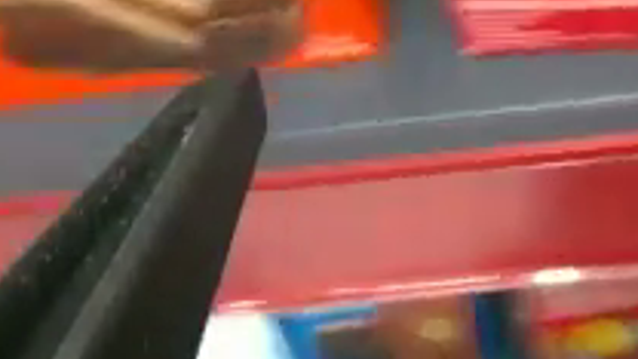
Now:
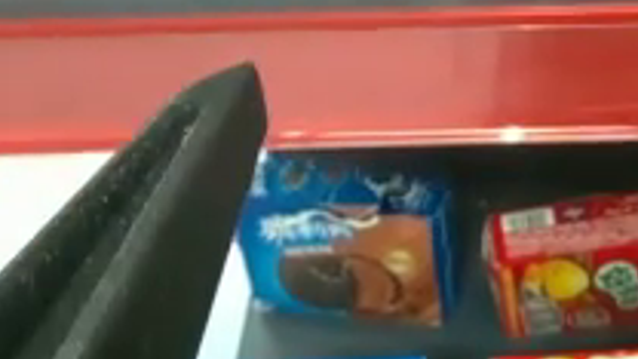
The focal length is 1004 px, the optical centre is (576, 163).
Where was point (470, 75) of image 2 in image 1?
[487, 218]
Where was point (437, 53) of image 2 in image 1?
[448, 198]
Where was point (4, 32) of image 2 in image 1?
out of view
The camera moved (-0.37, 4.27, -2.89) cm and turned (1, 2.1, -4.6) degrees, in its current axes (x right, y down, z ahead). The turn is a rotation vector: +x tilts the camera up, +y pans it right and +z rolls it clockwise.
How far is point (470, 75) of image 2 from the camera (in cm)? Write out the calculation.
Match in image 1: (487, 218)
Lens distortion: small
Without the rotation = (487, 218) rotated by (-1, -2.1, 4.6) degrees = (445, 227)
Disparity in y = 227 - 75 = 152 px
Pixels from centre = 227 - 163 = 64 px
Depth = (focal length * move down - pixels from centre * move ahead) / disparity = (1004 * 4.27 - 64 * (-2.89)) / 152 = (4287.08 - (-184.96)) / 152 = 4472.04 / 152 = 29.4 cm
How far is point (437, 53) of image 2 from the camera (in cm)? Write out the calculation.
Match in image 1: (448, 198)
Lens distortion: small
Without the rotation = (448, 198) rotated by (-1, -2.1, 4.6) degrees = (407, 204)
Disparity in y = 204 - 53 = 151 px
Pixels from centre = 204 - 163 = 41 px
Depth = (focal length * move down - pixels from centre * move ahead) / disparity = (1004 * 4.27 - 41 * (-2.89)) / 151 = (4287.08 - (-118.49)) / 151 = 4405.57 / 151 = 29.2 cm
